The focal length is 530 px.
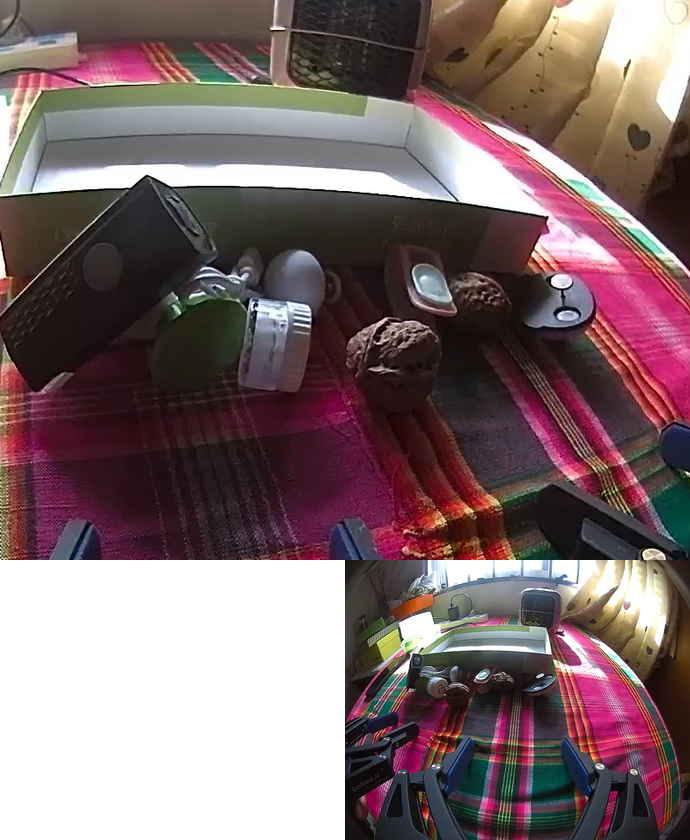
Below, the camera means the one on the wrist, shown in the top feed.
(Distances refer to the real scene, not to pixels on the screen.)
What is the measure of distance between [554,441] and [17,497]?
17.5cm

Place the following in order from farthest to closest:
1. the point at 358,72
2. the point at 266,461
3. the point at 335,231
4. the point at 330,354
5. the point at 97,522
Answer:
the point at 358,72 > the point at 335,231 > the point at 330,354 > the point at 266,461 > the point at 97,522

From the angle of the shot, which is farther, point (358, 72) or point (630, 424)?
point (358, 72)

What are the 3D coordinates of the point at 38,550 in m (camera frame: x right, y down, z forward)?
(-0.071, 0.063, 0.097)

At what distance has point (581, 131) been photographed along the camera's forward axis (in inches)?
33.85

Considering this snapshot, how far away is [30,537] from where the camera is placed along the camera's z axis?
0.324 ft

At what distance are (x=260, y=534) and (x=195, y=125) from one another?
0.254 m

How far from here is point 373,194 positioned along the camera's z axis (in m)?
0.206

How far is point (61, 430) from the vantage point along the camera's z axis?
12.7cm

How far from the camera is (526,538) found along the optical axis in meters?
0.139

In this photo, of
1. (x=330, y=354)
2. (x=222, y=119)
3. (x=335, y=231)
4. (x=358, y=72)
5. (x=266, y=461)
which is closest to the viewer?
(x=266, y=461)

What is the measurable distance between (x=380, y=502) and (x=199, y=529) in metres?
0.051

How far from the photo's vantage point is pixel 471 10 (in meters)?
0.609

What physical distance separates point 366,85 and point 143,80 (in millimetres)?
186

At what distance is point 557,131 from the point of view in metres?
0.793

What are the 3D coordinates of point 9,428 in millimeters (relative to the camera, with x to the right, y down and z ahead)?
(-94, 39, 122)

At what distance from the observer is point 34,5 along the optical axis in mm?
512

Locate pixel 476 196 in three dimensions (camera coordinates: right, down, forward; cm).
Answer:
(7.6, -4.9, 29.4)

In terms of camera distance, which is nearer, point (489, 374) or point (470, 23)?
point (489, 374)

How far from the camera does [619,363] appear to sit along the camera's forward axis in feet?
0.760

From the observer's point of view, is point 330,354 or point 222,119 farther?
point 222,119

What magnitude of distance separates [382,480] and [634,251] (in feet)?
1.045

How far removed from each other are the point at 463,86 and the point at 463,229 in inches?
22.62
